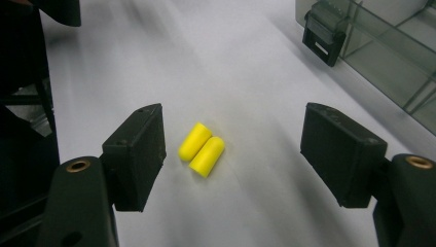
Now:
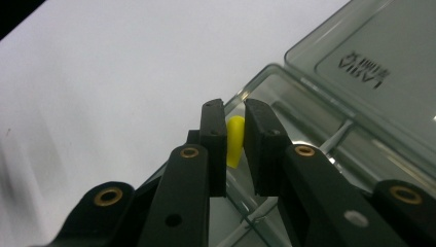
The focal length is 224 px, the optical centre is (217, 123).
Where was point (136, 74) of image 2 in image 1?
out of view
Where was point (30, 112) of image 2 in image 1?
out of view
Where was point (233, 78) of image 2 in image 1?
out of view
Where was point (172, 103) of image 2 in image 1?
out of view
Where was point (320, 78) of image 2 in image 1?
out of view
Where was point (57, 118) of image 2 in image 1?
out of view
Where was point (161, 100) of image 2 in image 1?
out of view
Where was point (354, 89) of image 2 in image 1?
out of view
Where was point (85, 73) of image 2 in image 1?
out of view
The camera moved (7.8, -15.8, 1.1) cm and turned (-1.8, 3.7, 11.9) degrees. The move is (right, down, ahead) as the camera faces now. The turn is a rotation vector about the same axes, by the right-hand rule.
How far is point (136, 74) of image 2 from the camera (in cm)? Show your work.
Match in image 1: out of view, so can't triangulate
Depth: about 20.5 cm
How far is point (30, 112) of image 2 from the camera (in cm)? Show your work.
Match in image 1: out of view, so can't triangulate
Depth: about 23.3 cm
